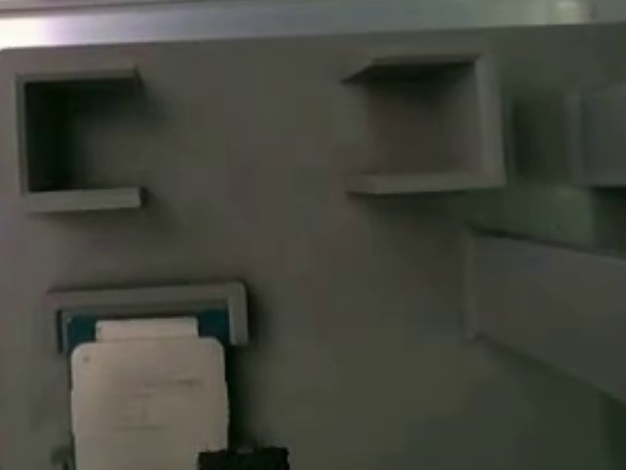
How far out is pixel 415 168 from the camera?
26.9 centimetres

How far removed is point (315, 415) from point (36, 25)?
143 mm

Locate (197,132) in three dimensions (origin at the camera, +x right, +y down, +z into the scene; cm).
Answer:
(-3.4, -3.0, 25.8)

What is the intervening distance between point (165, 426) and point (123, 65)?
0.100m

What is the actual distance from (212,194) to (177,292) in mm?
32

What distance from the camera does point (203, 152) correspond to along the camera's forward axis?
259mm

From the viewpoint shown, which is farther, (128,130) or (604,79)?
(604,79)

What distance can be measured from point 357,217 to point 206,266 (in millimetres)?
47

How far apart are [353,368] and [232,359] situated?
0.036 meters

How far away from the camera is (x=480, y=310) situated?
270mm

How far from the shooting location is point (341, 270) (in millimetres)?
268

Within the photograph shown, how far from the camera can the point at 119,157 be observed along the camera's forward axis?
0.255m

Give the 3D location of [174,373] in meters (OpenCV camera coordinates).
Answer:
(-0.039, 0.038, 0.246)

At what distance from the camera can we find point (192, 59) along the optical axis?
0.256 metres

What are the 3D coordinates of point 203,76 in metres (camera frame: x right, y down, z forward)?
(-0.032, -0.047, 0.257)

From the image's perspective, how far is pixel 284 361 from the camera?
0.267m

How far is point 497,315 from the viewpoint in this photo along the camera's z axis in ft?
0.845

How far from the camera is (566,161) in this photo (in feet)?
0.913

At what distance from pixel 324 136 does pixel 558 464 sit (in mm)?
121
